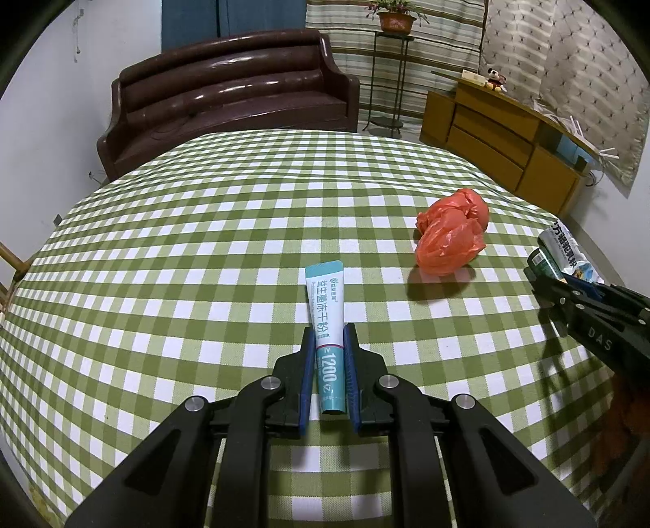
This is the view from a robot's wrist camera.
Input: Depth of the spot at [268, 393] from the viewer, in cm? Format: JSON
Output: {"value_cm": 7.1}
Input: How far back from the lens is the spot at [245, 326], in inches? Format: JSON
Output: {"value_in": 5.7}
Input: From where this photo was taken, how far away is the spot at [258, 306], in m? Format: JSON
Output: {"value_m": 0.153}
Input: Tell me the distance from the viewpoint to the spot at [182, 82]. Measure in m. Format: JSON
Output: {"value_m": 1.202}
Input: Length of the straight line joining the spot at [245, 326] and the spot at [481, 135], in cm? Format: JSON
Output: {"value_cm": 178.6}
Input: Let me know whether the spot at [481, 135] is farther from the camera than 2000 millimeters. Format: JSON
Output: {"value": false}
